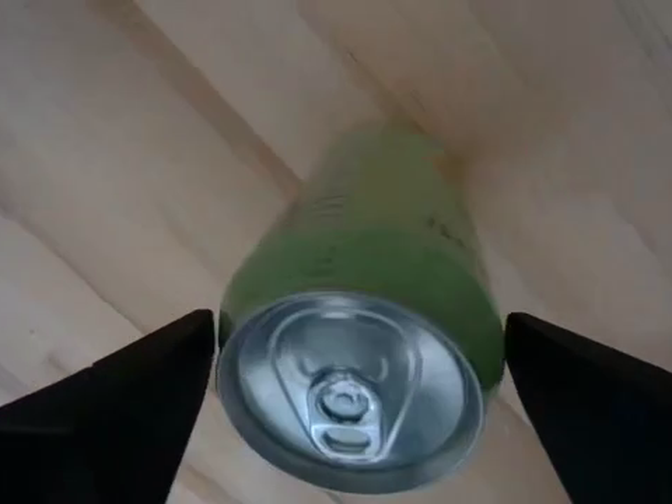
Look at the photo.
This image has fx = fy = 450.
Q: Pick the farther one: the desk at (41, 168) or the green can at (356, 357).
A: The desk
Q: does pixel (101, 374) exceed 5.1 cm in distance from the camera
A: Yep
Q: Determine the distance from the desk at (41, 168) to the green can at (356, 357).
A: About 21.2 cm
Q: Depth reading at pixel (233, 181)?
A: About 20.8 cm
